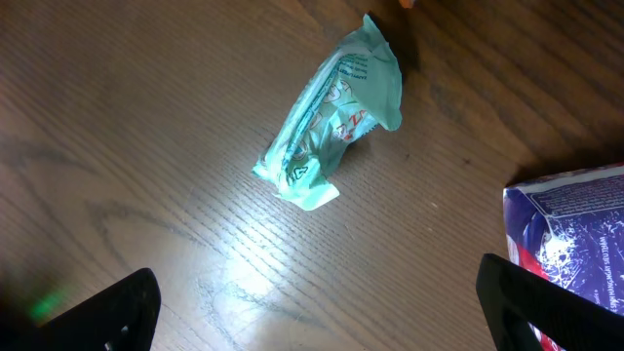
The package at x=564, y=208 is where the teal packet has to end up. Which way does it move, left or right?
right
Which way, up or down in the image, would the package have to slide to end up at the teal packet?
up
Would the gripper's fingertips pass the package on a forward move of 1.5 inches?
no
